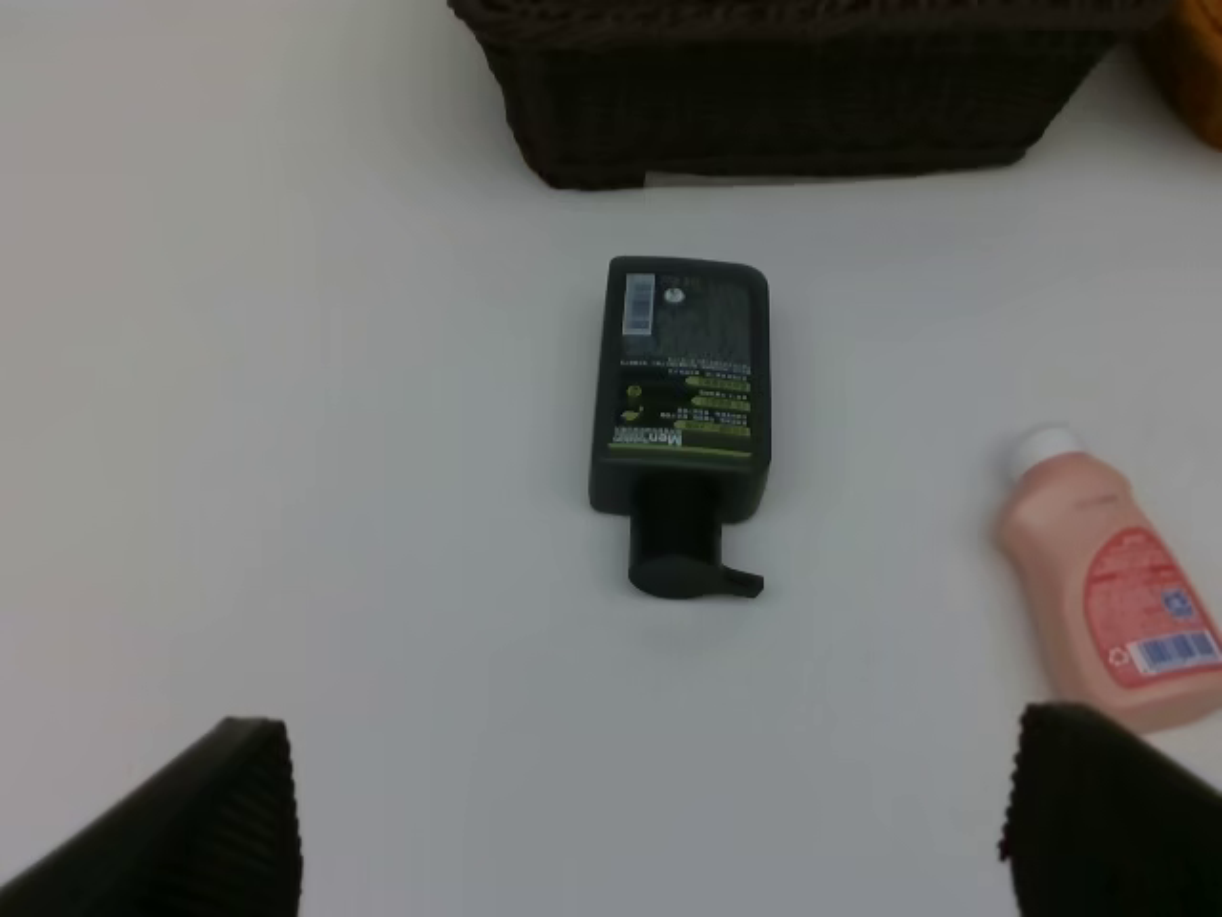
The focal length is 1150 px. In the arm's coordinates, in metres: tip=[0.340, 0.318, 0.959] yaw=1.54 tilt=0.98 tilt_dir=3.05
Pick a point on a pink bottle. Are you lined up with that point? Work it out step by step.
Pink bottle: at (1131, 640)
Going straight down, the gripper lands: below the image
Error right in the image ≈ 0.180 m
Error up in the image ≈ 0.114 m
Image right, in the arm's axes = (cos(yaw), sin(yaw)) = (cos(1.54), sin(1.54)) = (0.031, 1.000)
Image up, in the arm's axes = (-sin(yaw), cos(yaw)) = (-1.000, 0.031)
Move = error right * image right + error up * image up = 0.180 * (0.031, 1.000) + 0.114 * (-1.000, 0.031) = (-0.108, 0.184) m
Target = tip + move = (0.340, 0.318) + (-0.108, 0.184) = (0.232, 0.502) m
Distance to move = sqrt((-0.108)^2 + 0.184^2) = 0.213 m
Lined up (within 0.02 m)? 0.213 >= 0.02, so no
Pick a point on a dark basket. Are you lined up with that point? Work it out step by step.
Dark basket: at (625, 90)
Going straight down, the gripper lands: below the image
Error right in the image ≈ 0.017 m
Error up in the image ≈ 0.342 m
Image right, in the arm's axes = (cos(yaw), sin(yaw)) = (cos(1.54), sin(1.54)) = (0.031, 1.000)
Image up, in the arm's axes = (-sin(yaw), cos(yaw)) = (-1.000, 0.031)
Move = error right * image right + error up * image up = 0.017 * (0.031, 1.000) + 0.342 * (-1.000, 0.031) = (-0.341, 0.028) m
Target = tip + move = (0.340, 0.318) + (-0.341, 0.028) = (-0.001, 0.346) m
Distance to move = sqrt((-0.341)^2 + 0.028^2) = 0.342 m
Lined up (within 0.02 m)? 0.342 >= 0.02, so no
